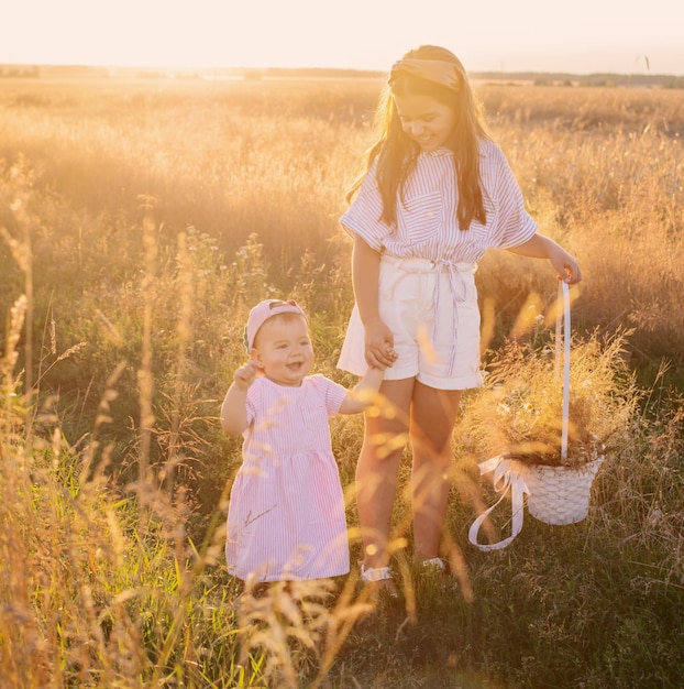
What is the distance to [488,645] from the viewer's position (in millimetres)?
2623

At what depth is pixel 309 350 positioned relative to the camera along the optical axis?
105 inches

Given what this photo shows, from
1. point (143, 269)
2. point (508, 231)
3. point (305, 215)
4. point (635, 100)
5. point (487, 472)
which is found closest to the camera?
point (508, 231)

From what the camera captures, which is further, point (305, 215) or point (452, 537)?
point (305, 215)

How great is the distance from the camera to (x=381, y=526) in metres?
2.87

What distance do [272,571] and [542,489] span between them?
44.7 inches

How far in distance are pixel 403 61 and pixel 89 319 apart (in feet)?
11.2

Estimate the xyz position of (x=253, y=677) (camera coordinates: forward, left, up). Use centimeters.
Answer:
(201, 24, -90)

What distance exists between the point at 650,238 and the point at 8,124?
34.2ft

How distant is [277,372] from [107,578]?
0.87m

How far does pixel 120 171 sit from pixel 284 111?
20.4 m

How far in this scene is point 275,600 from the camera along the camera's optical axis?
2.07 m

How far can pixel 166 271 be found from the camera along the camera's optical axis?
18.5 feet

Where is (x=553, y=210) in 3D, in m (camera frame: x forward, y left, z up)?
(6.30, -1.80, 1.13)

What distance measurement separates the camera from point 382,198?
2.56 meters

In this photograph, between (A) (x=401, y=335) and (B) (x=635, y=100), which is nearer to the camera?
(A) (x=401, y=335)

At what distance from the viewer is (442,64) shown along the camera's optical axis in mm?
2393

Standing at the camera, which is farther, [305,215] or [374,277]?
[305,215]

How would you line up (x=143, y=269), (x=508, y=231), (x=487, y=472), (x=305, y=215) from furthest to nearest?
(x=305, y=215) → (x=143, y=269) → (x=487, y=472) → (x=508, y=231)

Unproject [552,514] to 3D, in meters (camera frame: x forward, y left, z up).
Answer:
(3.04, -0.86, -0.70)

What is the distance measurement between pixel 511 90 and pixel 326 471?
4568 centimetres

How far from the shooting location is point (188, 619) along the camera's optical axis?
7.23 ft

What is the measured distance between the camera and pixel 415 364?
8.69ft
